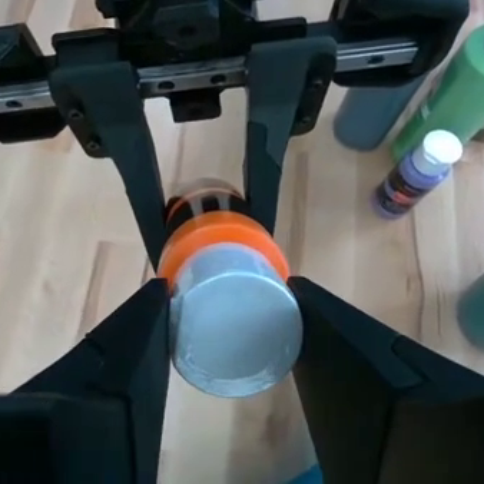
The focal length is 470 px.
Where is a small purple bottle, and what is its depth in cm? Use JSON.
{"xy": [420, 171], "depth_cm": 33.6}
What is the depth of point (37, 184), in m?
0.427
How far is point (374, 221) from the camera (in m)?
0.408
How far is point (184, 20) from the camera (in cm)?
15.6
